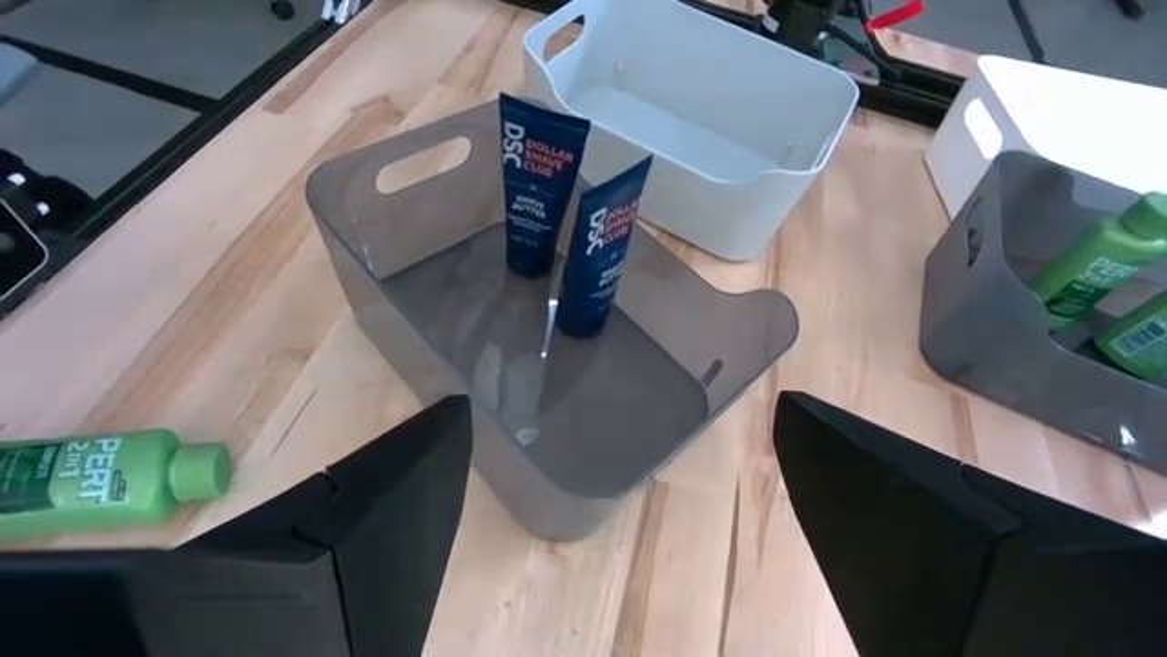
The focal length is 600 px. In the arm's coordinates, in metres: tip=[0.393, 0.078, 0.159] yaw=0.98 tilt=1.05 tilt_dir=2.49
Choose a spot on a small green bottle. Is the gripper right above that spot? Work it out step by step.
Small green bottle: pixel (1133, 344)
Going straight down, the gripper lands at: (560, 633)
Error right in the image ≈ 0.349 m
Error up in the image ≈ 0.167 m
Image right, in the arm's axes = (cos(yaw), sin(yaw)) = (cos(0.98), sin(0.98)) = (0.557, 0.830)
Image up, in the arm's axes = (-sin(yaw), cos(yaw)) = (-0.830, 0.557)
Move = error right × image right + error up × image up = 0.349 × (0.557, 0.830) + 0.167 × (-0.830, 0.557) = (0.056, 0.383) m
Goal = tip + move = (0.393, 0.078) + (0.056, 0.383) = (0.449, 0.461) m
Length of the move = √(0.056² + 0.383²) = 0.387 m
Lined up (within 0.02 m)? 0.387 ≥ 0.02, so no
